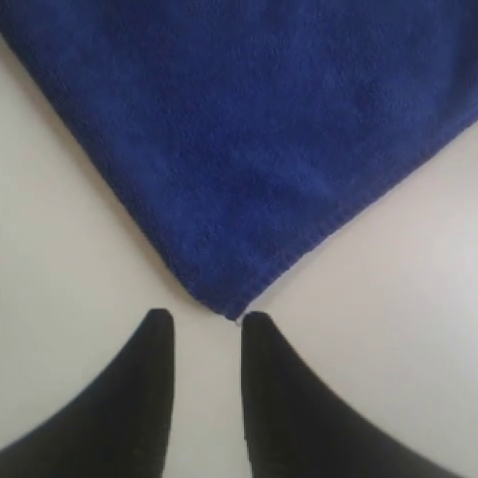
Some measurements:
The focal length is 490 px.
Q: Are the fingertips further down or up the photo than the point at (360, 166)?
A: In the photo, the fingertips appear further down.
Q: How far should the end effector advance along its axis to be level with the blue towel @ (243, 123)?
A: Roughly 0.104 meters.
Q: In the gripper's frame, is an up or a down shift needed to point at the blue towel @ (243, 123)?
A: Move the gripper up.
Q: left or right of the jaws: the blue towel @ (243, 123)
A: The answer is right.
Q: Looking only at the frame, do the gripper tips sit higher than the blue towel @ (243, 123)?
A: No.
